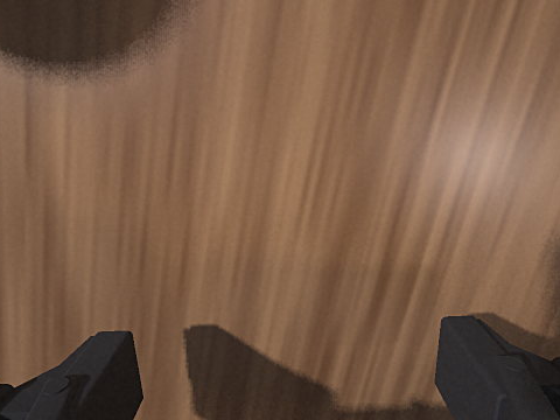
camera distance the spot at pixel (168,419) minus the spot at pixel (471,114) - 0.03 meters
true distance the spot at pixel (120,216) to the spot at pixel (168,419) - 0.08 meters
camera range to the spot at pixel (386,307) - 0.12 meters
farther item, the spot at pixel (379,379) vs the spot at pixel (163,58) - the spot at pixel (379,379)
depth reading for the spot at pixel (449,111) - 0.10 meters
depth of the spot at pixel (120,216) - 0.12 meters
